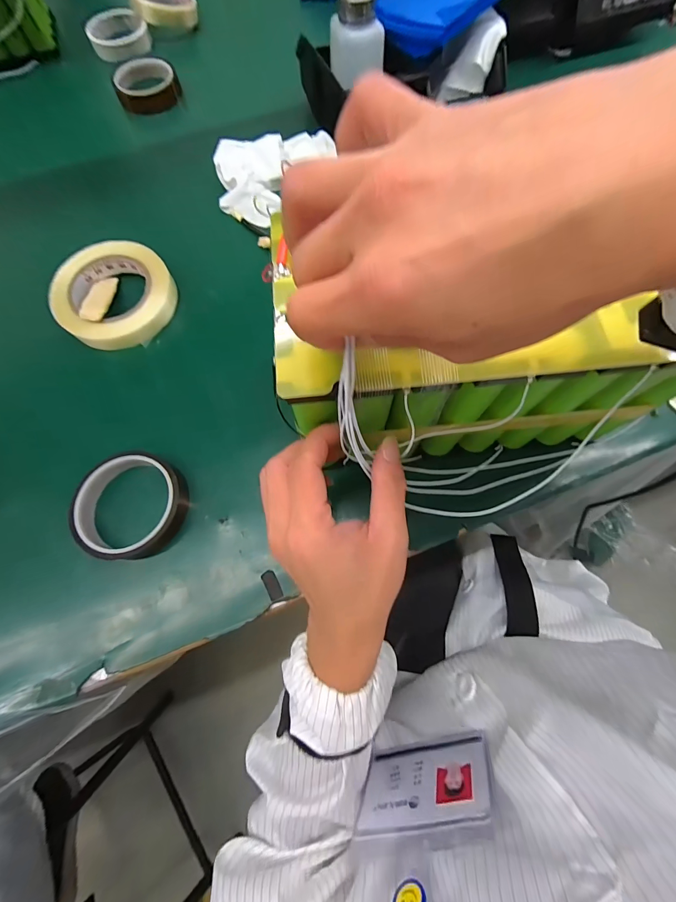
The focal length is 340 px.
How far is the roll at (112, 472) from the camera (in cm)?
30.1
